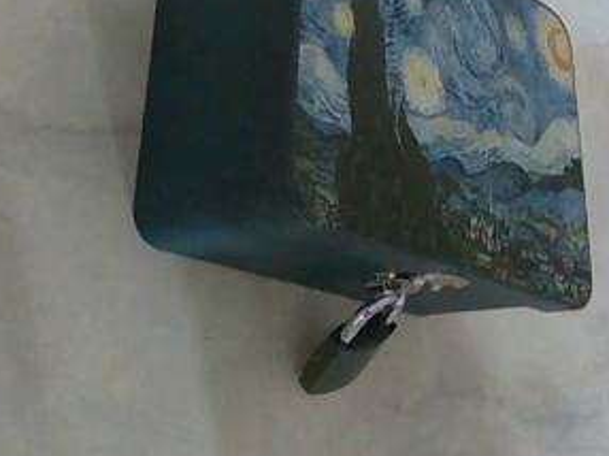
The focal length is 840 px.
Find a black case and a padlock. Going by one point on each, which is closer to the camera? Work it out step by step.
Black case: pixel (358, 114), depth ≈ 25.2 cm
Padlock: pixel (350, 348), depth ≈ 29.4 cm
Compare the depths: 25.2 < 29.4
Closer: black case
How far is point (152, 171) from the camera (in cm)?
27.8
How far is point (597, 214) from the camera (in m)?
0.515
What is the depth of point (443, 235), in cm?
26.7
